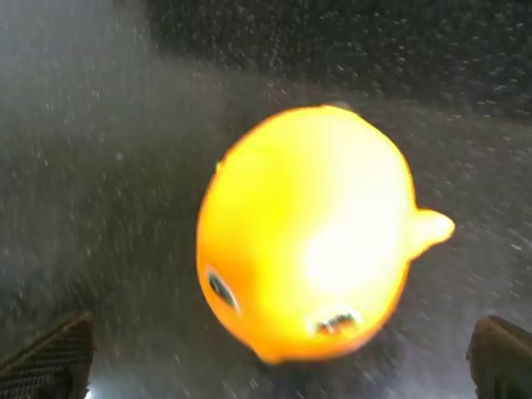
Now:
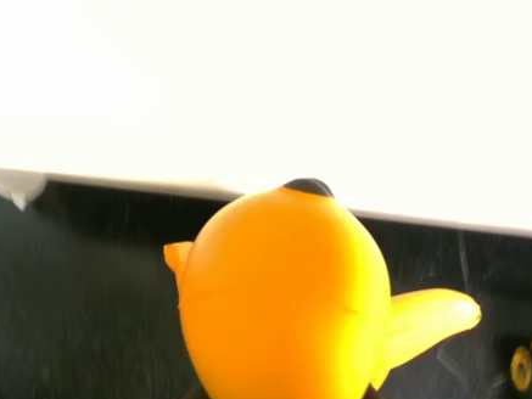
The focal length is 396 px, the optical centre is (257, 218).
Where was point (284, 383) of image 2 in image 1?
moved
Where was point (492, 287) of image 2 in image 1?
out of view
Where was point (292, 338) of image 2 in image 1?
moved
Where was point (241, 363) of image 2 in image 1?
moved
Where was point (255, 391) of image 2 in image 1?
moved
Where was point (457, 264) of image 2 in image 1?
out of view
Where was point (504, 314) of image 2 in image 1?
out of view
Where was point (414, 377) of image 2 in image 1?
out of view
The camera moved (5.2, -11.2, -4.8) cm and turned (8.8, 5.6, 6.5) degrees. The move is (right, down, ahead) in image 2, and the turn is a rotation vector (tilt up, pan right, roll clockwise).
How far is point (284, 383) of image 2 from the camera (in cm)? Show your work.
Match in image 1: it moved, so can't triangulate
Depth by eye ≈ 6.3 cm
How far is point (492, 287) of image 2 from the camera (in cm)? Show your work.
Match in image 1: out of view, so can't triangulate
Depth by eye ≈ 29.3 cm
